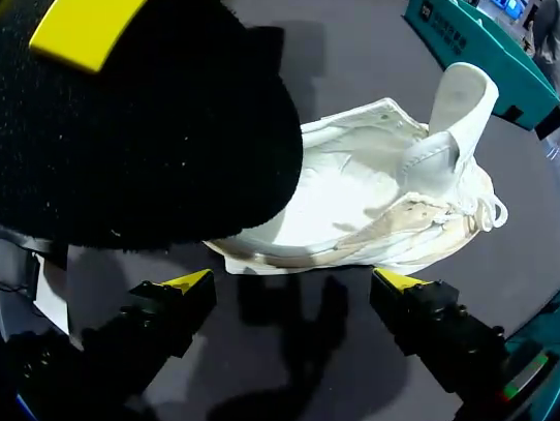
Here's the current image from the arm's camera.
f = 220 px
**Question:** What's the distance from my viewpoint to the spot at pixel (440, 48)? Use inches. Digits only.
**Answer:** 10.4

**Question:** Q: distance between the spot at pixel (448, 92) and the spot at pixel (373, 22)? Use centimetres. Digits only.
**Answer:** 46.3

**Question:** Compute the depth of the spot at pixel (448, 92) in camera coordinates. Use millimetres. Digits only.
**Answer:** 72

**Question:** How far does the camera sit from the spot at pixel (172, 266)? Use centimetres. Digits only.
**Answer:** 19.4

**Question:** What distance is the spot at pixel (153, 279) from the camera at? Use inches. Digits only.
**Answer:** 7.5

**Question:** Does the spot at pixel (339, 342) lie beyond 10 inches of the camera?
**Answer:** Nope.

